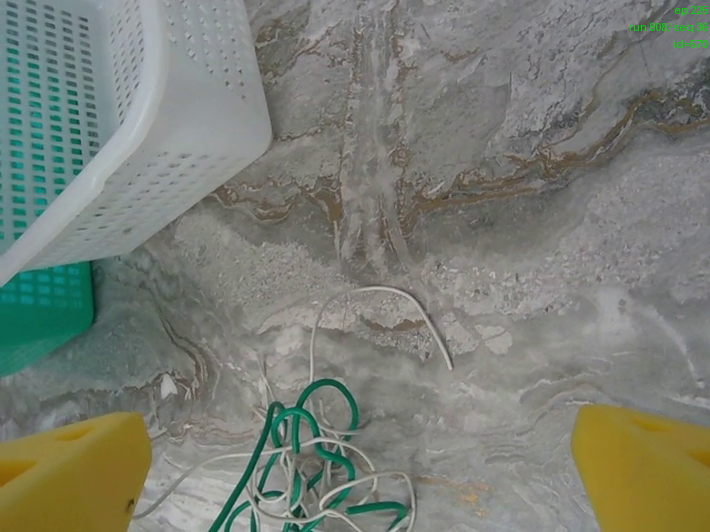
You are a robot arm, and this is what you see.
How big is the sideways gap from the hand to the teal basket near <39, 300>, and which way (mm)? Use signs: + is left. 266
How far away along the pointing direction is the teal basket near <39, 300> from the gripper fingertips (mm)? 245
